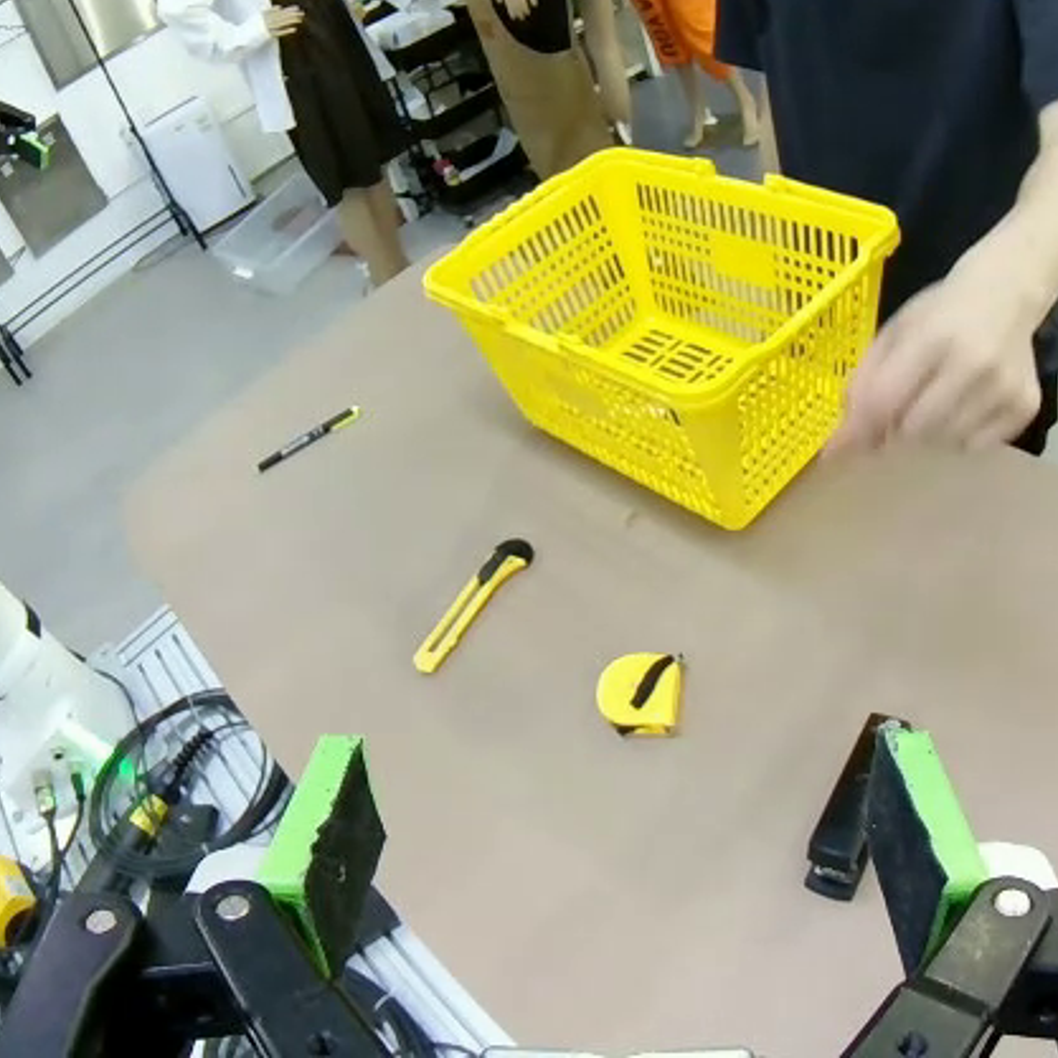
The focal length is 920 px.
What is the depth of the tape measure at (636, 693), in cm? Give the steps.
Actual span ≈ 6.1 cm
Edge pixels: (597, 693), (681, 693)
Span in the image = 681 - 597 = 84 px
Depth = focal length · actual span / span in the image = 920 · 6.1 / 84 = 66.8 cm
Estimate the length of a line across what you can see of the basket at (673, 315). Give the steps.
Actual span ≈ 27.4 cm
Edge pixels: (582, 449), (718, 177)
Span in the image = √((718 - 582)² + (449 - 177)²) = 304 px
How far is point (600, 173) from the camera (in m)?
0.875
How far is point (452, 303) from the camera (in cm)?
76.6
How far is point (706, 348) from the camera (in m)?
0.918
